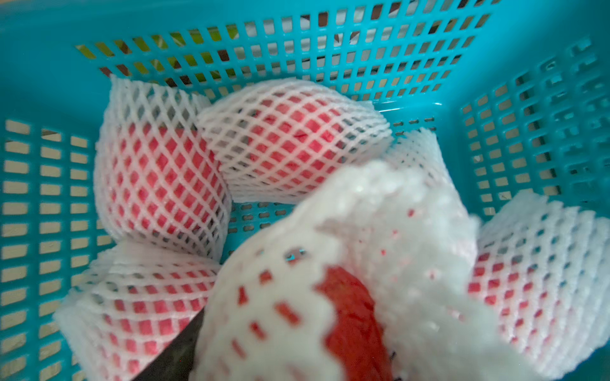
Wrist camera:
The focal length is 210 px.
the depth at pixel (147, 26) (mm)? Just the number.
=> 109
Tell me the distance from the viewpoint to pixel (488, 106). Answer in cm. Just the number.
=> 16.8
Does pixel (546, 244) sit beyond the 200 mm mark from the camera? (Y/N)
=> N.
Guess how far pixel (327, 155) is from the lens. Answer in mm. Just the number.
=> 137
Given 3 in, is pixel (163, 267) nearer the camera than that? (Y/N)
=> N.
